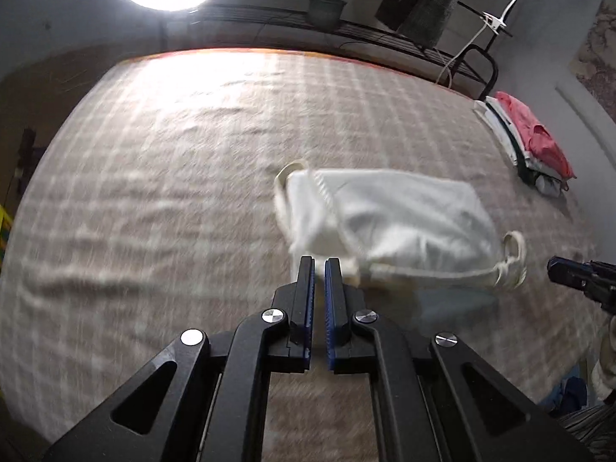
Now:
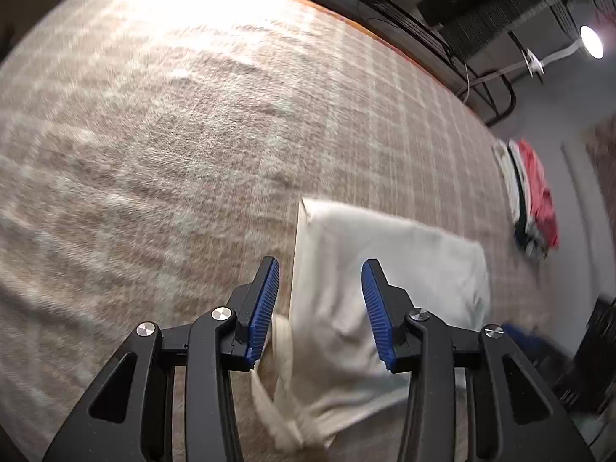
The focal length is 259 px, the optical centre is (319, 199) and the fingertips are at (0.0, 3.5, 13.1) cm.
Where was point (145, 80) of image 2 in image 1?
[167, 135]
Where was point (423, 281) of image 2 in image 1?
[402, 204]
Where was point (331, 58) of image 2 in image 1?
[296, 85]
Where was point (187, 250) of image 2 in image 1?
[214, 223]
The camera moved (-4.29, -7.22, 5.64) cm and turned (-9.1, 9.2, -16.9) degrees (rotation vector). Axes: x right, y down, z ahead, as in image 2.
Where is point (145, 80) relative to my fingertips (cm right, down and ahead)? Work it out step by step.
Same point in image 1: (167, 135)
Lens distortion: noticeable, but triangulation still works here
Without the rotation = (167, 135) rotated by (9.1, -9.2, 16.9) degrees = (129, 21)
Parallax in y = 21 - 80 = -59 px
Pixels from centre = 21 - 199 = -178 px
Depth = (focal length * move down - pixels from centre * move ahead) / parallax = (259 * (-7.22) - (-178) * 5.64) / (-59) = (-1869.98 - (-1003.92)) / (-59) = -866.06 / (-59) = 14.7 cm
Right of the camera ~ -13.1 cm
Down from the camera ~ -8.9 cm
Offset = (right, down, depth) - fingertips = (-13.1, -8.9, 14.7) - (0.0, 3.5, 13.1) = (-13.1, -12.4, 1.6) cm
If I closed now, would that point be between the fingertips? no
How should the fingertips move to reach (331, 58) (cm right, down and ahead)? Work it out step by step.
Same point in image 1: (296, 85)
Lens distortion: too large to triangulate
Estimated depth ~ 26.0 cm
Right of the camera ~ 1.4 cm
Down from the camera ~ -15.8 cm
Offset = (right, down, depth) - fingertips = (1.4, -15.8, 26.0) - (0.0, 3.5, 13.1) = (1.4, -19.3, 12.9) cm
If I closed now, would that point be between the fingertips? no
